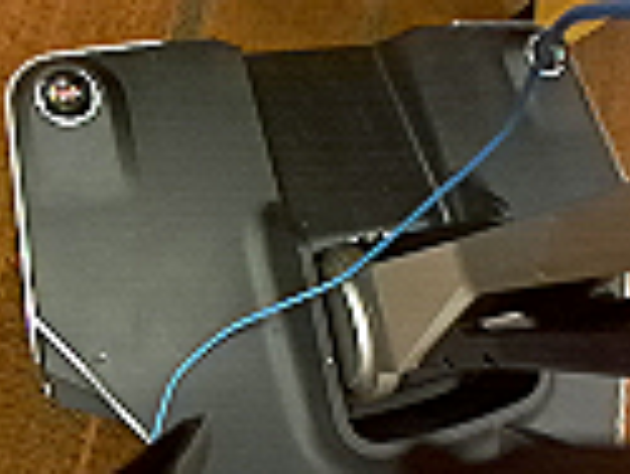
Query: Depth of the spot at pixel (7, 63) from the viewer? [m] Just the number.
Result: 0.637
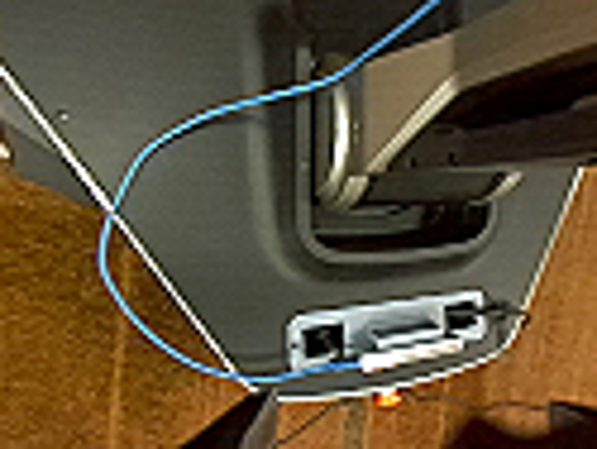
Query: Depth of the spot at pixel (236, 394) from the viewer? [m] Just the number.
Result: 0.736
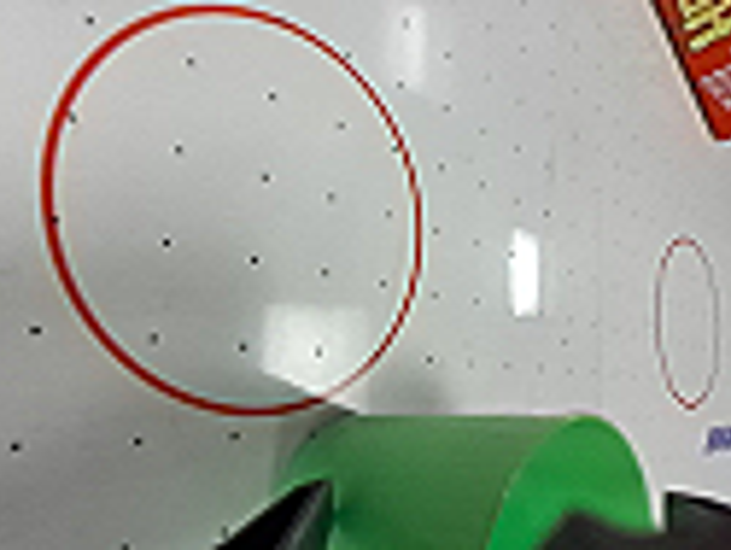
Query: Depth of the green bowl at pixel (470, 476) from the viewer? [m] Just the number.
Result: 0.124
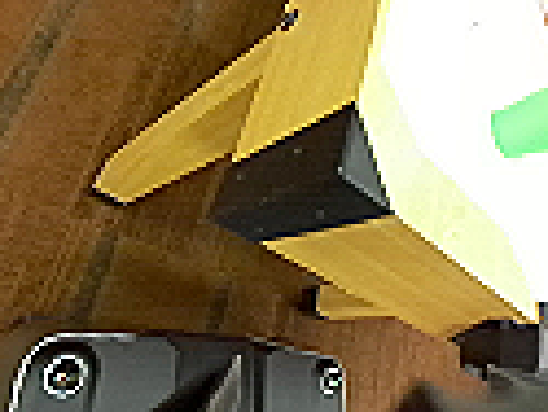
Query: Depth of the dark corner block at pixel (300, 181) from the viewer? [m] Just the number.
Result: 0.248
